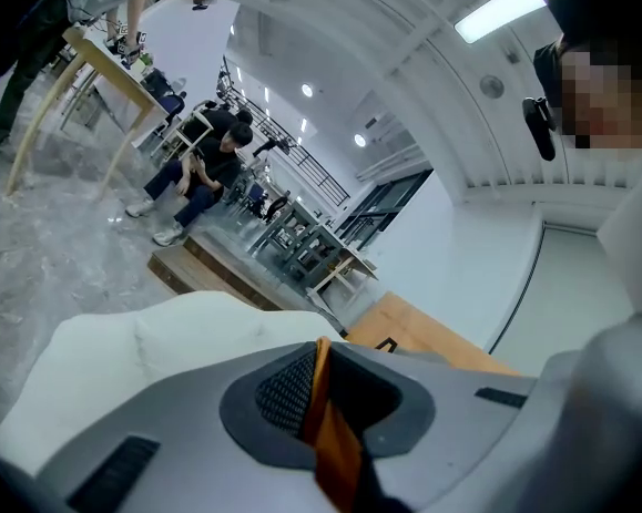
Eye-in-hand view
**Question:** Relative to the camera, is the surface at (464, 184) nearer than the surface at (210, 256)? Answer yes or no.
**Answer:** no

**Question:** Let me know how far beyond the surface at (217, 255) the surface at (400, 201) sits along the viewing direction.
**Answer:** 3.18 meters

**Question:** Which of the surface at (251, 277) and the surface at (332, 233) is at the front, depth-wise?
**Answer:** the surface at (251, 277)

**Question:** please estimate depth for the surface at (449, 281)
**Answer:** 1.43 meters

